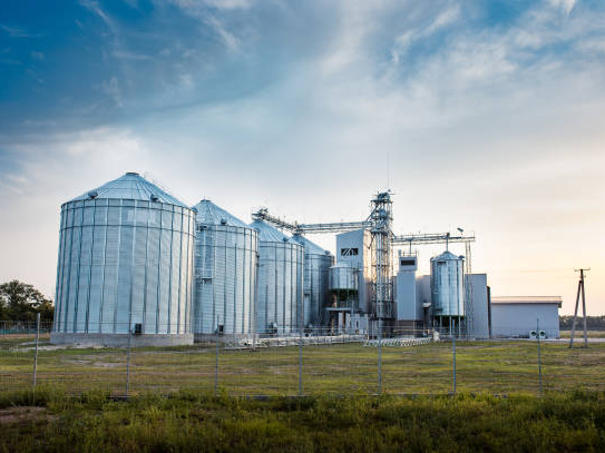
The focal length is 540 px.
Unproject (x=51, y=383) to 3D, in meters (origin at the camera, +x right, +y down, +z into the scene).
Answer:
(-9.66, 6.06, 20.57)

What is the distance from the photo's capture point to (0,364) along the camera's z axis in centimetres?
2953

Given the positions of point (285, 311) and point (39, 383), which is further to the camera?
point (285, 311)

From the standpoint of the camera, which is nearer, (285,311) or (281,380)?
(281,380)

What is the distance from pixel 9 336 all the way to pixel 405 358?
29013 mm

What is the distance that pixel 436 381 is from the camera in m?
23.6

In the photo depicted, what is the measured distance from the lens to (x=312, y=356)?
38.2 m

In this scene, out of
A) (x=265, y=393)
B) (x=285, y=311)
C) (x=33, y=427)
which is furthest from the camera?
(x=285, y=311)

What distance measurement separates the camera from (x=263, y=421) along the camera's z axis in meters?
13.6

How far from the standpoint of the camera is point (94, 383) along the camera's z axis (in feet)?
69.7

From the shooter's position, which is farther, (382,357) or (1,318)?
(1,318)

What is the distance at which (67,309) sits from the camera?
46.3m

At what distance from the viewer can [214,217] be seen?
63.3 meters

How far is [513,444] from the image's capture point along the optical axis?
12.1 m

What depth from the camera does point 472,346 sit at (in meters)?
55.8

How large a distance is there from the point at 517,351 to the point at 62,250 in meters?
41.2

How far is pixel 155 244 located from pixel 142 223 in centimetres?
225

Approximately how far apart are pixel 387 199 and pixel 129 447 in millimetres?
70895

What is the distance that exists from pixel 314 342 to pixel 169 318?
745 inches

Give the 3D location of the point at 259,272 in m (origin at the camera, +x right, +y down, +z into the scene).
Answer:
(-5.85, 6.15, 72.38)

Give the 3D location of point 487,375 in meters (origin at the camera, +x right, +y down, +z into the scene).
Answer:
(8.89, 7.19, 26.20)

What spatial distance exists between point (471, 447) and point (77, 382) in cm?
1577

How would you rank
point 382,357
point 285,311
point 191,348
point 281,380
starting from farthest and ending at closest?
point 285,311 > point 191,348 > point 382,357 > point 281,380
